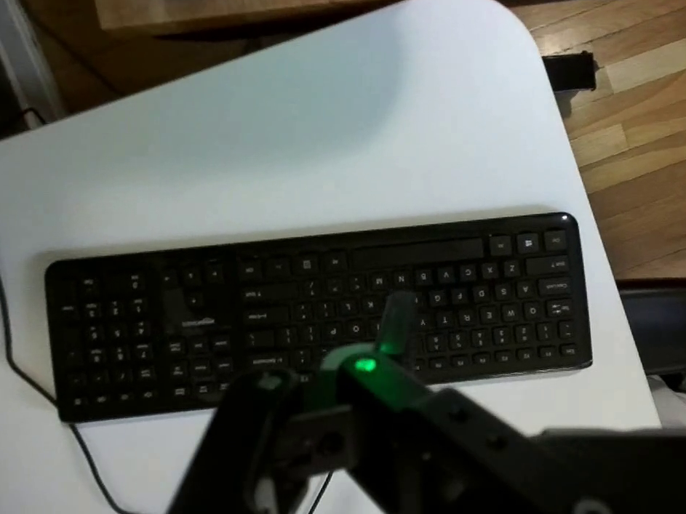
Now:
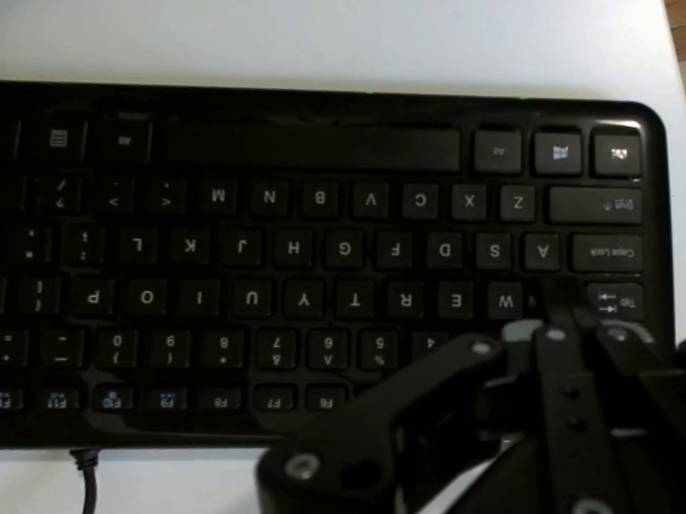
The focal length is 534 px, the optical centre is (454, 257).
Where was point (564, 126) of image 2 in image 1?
[530, 230]
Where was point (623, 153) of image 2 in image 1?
[558, 240]
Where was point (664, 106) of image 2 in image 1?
[578, 208]
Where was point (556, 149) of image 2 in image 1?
[526, 241]
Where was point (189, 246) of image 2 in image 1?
[370, 305]
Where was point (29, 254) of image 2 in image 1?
[303, 316]
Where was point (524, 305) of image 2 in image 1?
[518, 314]
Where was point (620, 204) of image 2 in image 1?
[558, 263]
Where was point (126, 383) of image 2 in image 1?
hidden
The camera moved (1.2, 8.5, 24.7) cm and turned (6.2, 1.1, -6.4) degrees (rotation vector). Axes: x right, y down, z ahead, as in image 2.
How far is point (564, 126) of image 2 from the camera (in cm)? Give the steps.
In image 1: (530, 230)
Lens distortion: small
Corrected for the turn = (530, 230) rotated by (-6.2, -1.1, 6.4) degrees = (519, 296)
Shift in y = 296 - 126 = 170 px
Pixels from centre = 296 - 257 = 39 px
Depth = (focal length × move down - pixels from centre × move ahead) / shift = (534 × 8.5 - 39 × 24.7) / 170 = (4539 - 963.3) / 170 = 3575.7 / 170 = 21.0 cm
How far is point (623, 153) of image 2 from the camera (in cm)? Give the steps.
In image 1: (558, 240)
Lens distortion: small
Corrected for the turn = (558, 240) rotated by (-6.2, -1.1, 6.4) degrees = (546, 309)
Shift in y = 309 - 153 = 156 px
Pixels from centre = 309 - 257 = 52 px
Depth = (focal length × move down - pixels from centre × move ahead) / shift = (534 × 8.5 - 52 × 24.7) / 156 = (4539 - 1284.4) / 156 = 3254.6 / 156 = 20.9 cm
